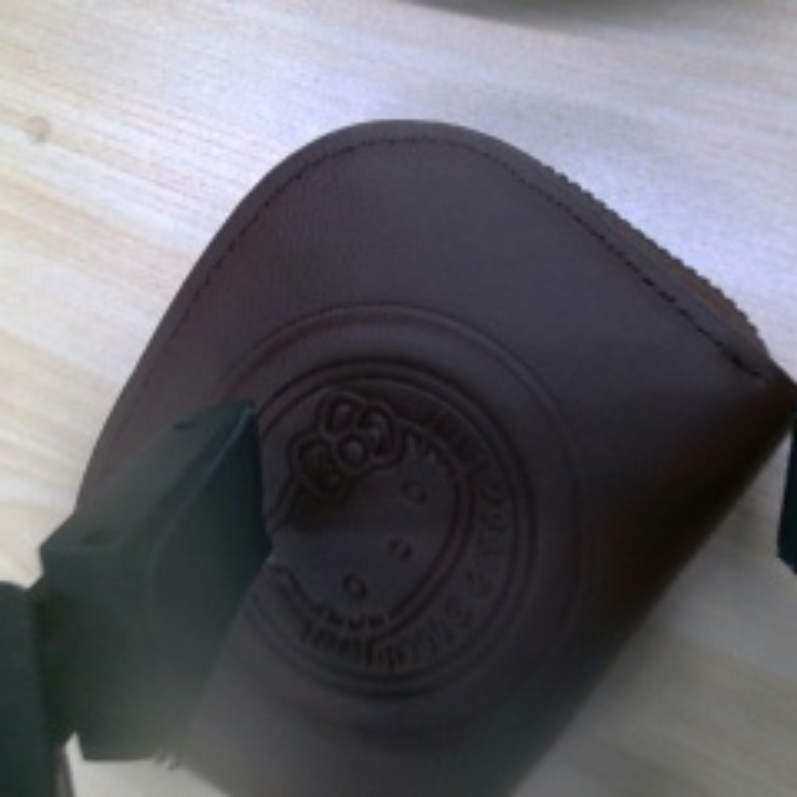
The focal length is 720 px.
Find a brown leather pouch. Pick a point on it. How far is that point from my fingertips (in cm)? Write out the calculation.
Where the fingertips would meet: pixel (514, 440), depth: about 11.2 cm
Brown leather pouch: pixel (519, 390), depth: about 10.1 cm
Forward = object depth - fingertip depth = 10.1 - 11.2 = -1.1 cm
Right of the fingertips: about 0.0 cm
Down from the fingertips: about -0.8 cm
Total distance = sqrt(forward^2 + right^2 + down^2) = sqrt((-1.1)^2 + 0.0^2 + (-0.8)^2) = 1.4 cm
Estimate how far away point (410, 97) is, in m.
0.132
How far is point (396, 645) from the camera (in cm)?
10.5
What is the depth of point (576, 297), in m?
0.099
